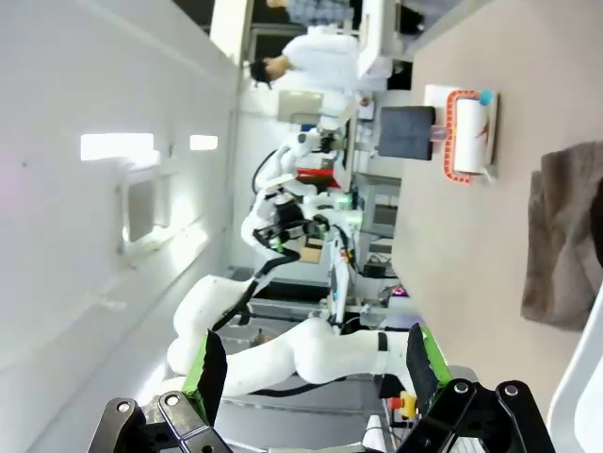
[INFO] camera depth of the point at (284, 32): 16 feet
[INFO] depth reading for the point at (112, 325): 8 feet
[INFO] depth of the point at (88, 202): 7 feet
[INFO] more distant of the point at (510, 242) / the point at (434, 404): the point at (510, 242)
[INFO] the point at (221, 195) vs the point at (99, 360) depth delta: 10 feet
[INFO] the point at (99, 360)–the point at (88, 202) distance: 4 feet
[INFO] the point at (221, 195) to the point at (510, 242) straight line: 16 feet
